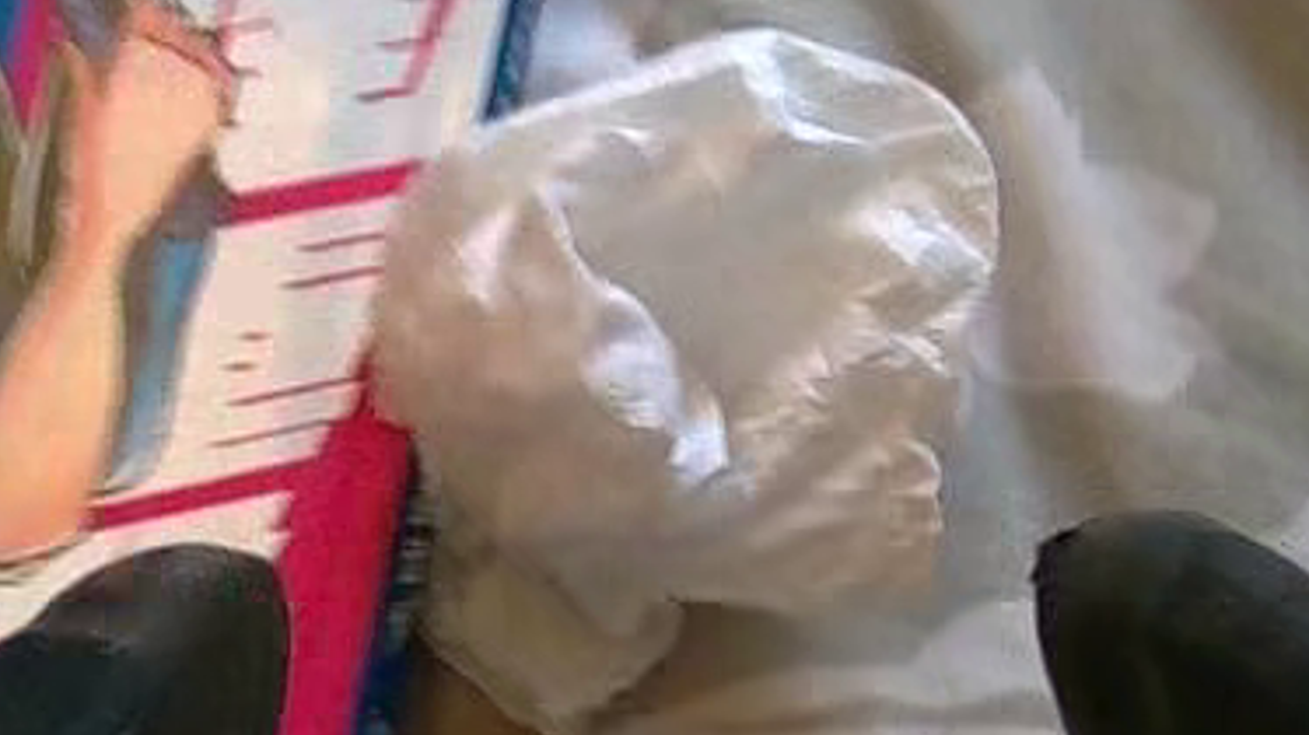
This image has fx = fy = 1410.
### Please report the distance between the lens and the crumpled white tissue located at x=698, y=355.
roughly 12.5 centimeters

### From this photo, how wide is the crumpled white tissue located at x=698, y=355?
roughly 5.8 centimeters

